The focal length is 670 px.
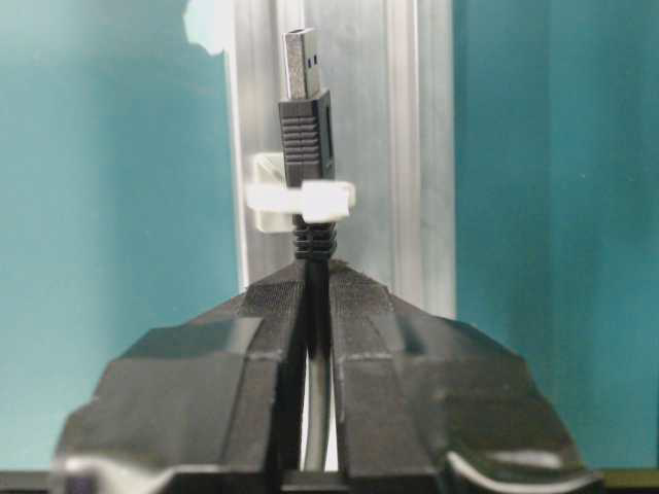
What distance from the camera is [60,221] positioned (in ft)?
0.637

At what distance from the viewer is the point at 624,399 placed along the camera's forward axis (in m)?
0.237

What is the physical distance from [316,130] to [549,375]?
137 millimetres

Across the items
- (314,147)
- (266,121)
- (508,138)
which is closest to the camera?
(314,147)

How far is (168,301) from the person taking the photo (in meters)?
0.203

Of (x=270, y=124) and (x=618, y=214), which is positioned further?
(x=618, y=214)

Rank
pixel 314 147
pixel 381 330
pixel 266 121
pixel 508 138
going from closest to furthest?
pixel 381 330, pixel 314 147, pixel 266 121, pixel 508 138

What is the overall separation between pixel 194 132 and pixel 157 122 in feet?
0.036

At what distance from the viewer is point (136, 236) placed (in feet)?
0.652

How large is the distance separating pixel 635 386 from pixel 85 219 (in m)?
0.193

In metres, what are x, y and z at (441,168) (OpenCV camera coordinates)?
(0.034, -0.026, 0.195)

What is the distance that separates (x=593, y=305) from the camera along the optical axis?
0.229m

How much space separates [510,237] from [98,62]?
13.7 centimetres

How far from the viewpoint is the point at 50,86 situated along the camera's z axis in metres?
0.188

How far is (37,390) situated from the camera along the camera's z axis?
200 millimetres

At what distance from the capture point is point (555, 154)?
0.218 m

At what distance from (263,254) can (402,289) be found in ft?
0.137

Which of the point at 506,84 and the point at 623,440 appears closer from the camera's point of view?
the point at 506,84

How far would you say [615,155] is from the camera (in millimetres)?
222

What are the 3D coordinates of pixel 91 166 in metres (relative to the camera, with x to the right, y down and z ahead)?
(-0.068, -0.026, 0.194)

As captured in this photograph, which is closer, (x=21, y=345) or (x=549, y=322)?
(x=21, y=345)

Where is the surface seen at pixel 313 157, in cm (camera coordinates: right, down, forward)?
(-0.2, -2.1, 14.2)

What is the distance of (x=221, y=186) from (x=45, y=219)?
5.1cm
